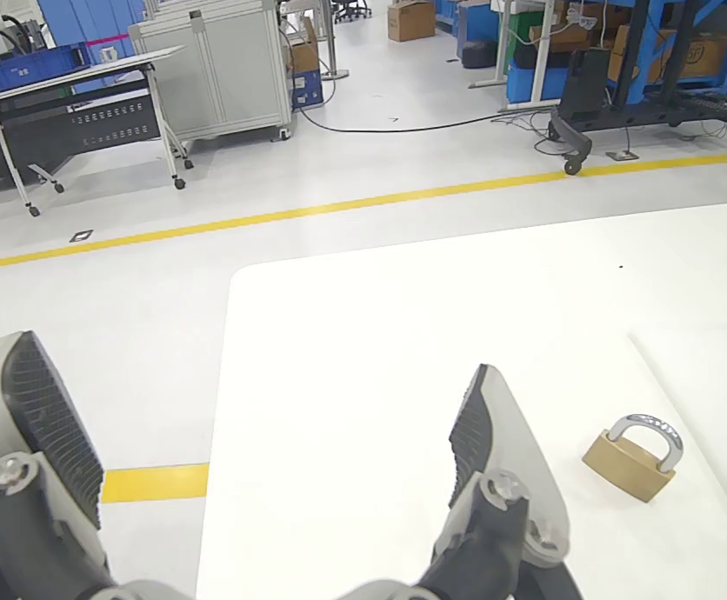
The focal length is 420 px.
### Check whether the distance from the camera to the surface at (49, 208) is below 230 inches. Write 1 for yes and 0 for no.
1

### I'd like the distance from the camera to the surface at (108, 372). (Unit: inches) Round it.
54 inches

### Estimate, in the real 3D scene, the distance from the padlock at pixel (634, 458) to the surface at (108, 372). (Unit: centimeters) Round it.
157 centimeters

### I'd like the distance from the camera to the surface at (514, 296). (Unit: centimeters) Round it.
46 centimeters

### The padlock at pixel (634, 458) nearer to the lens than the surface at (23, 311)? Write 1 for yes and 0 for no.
1

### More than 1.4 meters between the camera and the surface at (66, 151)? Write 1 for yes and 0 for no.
1

